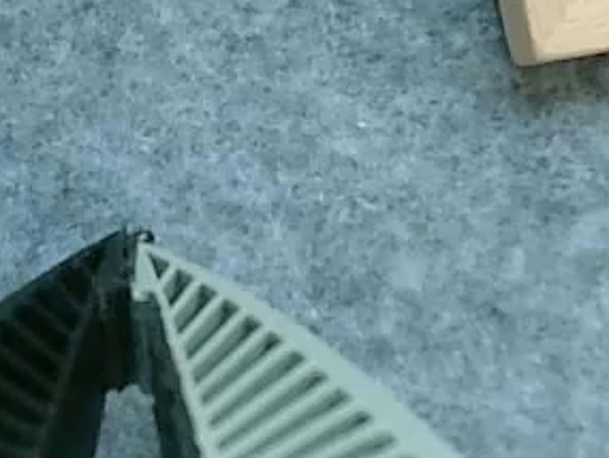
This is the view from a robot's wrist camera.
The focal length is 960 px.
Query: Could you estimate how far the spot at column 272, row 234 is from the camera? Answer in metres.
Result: 0.134 metres
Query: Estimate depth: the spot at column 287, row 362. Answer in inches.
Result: 4.1 inches
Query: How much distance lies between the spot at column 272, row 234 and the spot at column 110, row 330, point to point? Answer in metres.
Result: 0.028 metres
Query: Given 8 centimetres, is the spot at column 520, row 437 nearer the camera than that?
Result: no
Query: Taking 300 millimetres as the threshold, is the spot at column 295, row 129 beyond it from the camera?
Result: no
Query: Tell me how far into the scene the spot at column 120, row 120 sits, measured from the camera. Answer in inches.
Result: 5.1 inches
